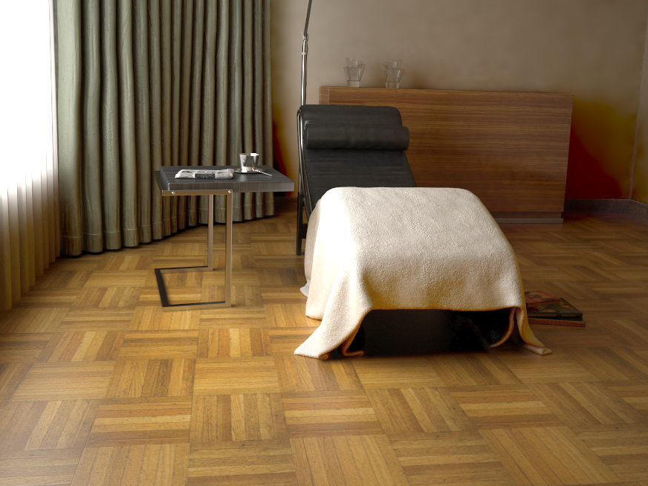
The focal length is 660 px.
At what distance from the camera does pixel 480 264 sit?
2.29m

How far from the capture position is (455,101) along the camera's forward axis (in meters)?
4.27

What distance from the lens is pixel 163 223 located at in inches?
148

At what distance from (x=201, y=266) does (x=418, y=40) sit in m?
2.42

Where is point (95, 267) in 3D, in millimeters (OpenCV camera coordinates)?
(-1117, 117, 3215)

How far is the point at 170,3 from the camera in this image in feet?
11.5

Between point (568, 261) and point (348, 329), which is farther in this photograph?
point (568, 261)

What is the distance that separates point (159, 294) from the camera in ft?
9.25

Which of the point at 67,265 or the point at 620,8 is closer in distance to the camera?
the point at 67,265

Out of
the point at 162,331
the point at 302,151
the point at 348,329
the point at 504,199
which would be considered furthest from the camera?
the point at 504,199

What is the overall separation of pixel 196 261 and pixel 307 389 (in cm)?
147

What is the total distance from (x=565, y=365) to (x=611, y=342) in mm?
329

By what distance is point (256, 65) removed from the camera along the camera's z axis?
4137 mm

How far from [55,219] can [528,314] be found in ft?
7.27

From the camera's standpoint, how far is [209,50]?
385 cm

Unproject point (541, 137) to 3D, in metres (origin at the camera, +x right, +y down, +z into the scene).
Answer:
(1.47, -0.72, 4.43)

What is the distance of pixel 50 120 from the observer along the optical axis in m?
2.97

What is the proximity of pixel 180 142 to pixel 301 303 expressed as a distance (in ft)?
5.00

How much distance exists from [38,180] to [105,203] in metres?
0.61

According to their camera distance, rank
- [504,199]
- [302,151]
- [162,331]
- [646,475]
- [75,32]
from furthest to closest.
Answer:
[504,199] > [302,151] > [75,32] > [162,331] > [646,475]

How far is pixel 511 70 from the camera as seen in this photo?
4727mm

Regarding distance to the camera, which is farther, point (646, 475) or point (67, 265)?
point (67, 265)

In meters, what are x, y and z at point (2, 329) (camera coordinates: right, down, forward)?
(-1.18, 0.31, 2.42)
